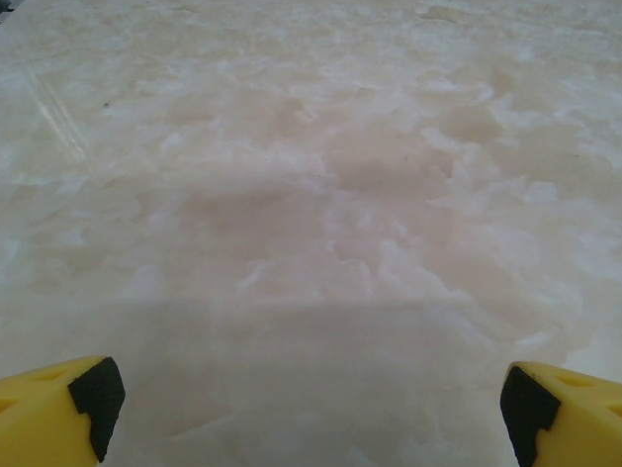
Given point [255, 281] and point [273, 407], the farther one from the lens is point [255, 281].
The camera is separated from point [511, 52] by 28.6 cm.
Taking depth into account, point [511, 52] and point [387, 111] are 12.2 cm apart.
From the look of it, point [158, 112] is 24.4 cm from the camera.
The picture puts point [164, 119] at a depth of 24.0 cm.
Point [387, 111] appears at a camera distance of 24.4 cm.
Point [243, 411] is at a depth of 13.9 cm.
